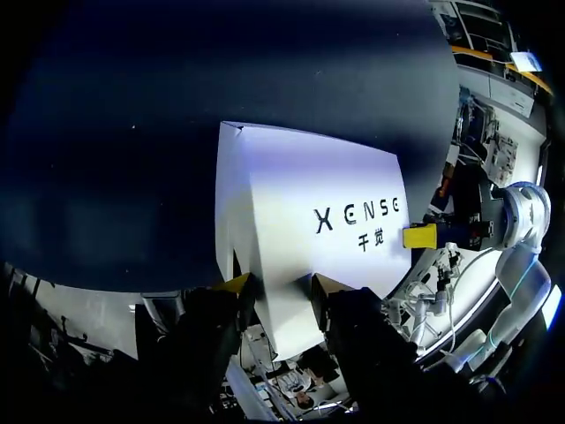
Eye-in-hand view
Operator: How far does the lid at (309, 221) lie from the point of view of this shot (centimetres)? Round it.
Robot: Roughly 11 centimetres.
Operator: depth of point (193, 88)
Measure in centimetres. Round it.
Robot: Roughly 11 centimetres.
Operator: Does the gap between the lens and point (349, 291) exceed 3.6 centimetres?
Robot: Yes.
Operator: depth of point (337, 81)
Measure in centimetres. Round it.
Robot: Roughly 16 centimetres.
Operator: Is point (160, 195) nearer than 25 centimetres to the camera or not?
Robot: Yes.
